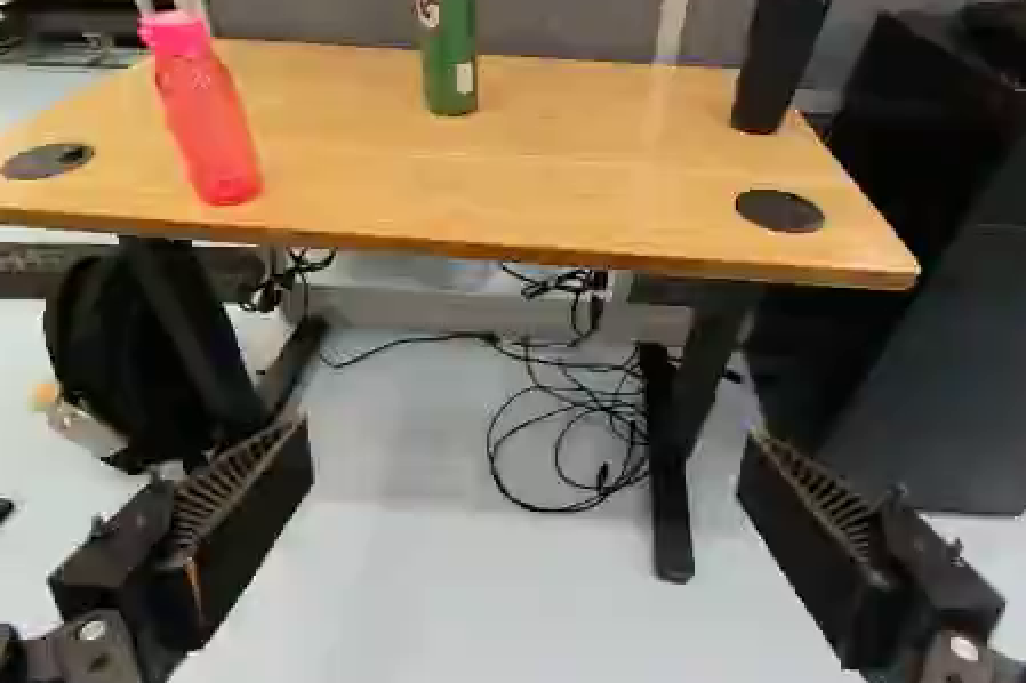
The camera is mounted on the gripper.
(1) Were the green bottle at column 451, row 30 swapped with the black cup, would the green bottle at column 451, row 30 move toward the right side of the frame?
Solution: yes
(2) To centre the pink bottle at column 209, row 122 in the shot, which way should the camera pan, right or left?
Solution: left
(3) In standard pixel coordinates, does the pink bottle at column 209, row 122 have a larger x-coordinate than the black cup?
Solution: no
